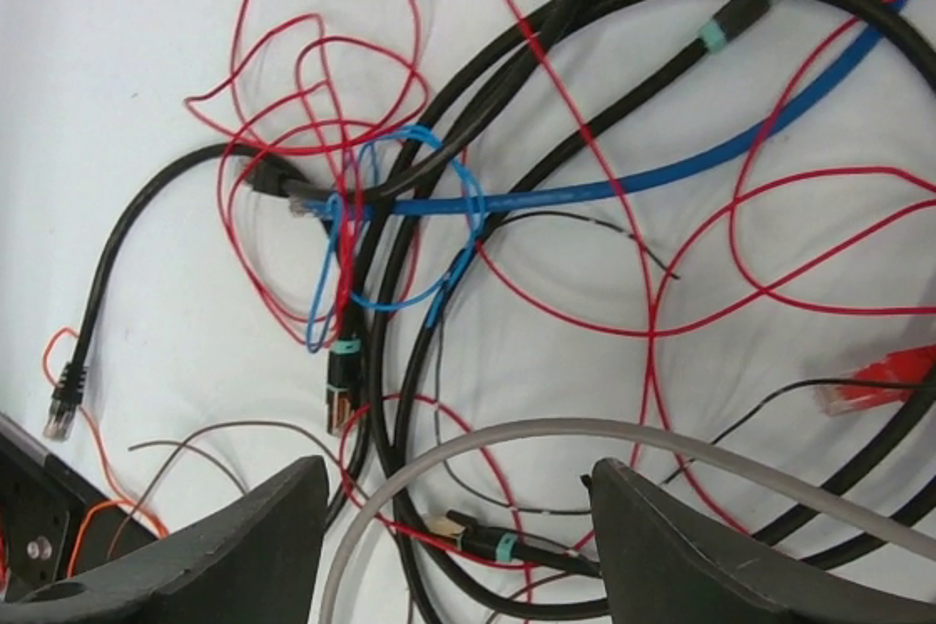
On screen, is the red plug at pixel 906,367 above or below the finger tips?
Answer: above
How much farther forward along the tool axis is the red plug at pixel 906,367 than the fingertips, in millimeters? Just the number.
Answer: 47
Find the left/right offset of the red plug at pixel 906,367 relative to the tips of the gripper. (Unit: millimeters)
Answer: right: 134
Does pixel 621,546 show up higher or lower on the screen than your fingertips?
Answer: lower
